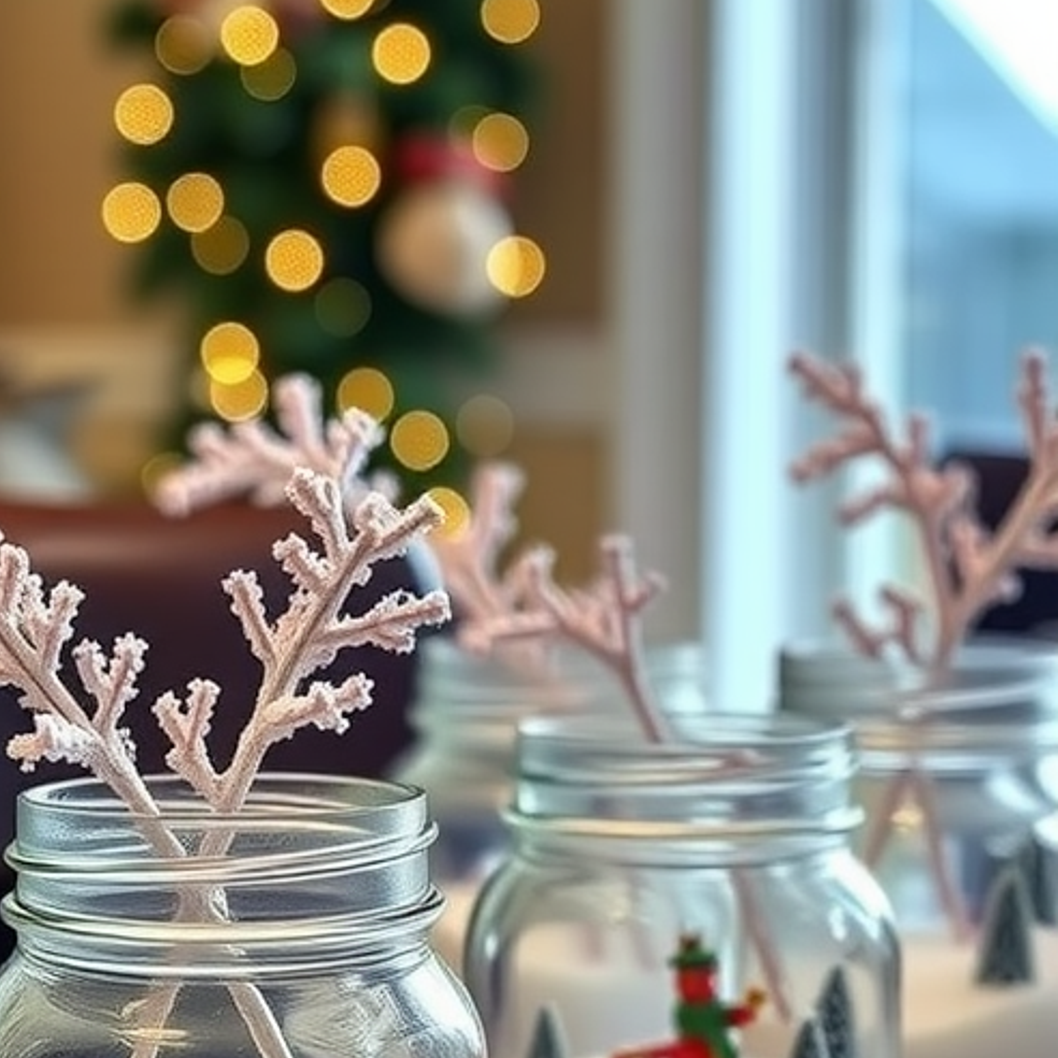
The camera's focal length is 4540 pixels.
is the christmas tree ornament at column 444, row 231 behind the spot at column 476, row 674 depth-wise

yes

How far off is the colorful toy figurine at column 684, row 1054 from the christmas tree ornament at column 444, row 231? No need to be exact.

59 inches

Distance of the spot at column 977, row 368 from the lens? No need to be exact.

99 inches

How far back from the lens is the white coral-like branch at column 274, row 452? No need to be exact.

42 inches

